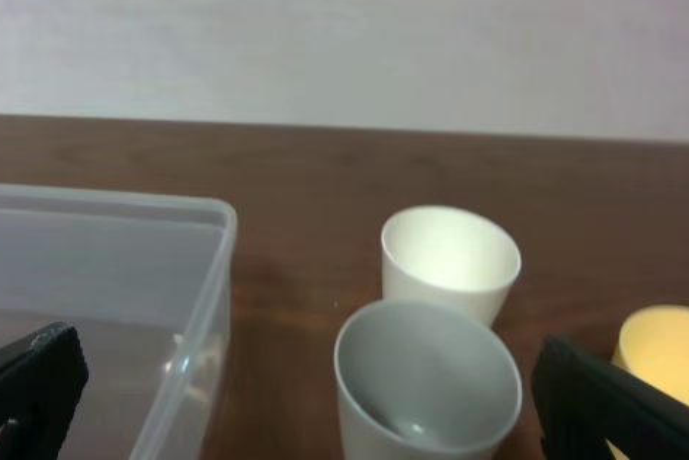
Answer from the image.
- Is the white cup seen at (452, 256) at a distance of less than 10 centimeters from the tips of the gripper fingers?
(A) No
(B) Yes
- (A) No
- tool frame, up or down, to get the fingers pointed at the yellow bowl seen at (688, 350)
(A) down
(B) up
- (A) down
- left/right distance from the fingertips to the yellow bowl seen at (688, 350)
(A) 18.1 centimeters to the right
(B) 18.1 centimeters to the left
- (A) 18.1 centimeters to the right
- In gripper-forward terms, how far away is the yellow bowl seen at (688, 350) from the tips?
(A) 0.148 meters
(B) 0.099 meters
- (B) 0.099 meters
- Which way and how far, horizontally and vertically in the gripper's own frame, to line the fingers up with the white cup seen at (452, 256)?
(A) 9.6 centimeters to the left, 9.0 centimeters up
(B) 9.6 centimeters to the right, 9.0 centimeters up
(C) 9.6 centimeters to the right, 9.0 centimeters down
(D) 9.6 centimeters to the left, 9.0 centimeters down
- (C) 9.6 centimeters to the right, 9.0 centimeters down
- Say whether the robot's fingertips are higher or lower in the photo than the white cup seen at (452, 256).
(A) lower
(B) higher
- (A) lower
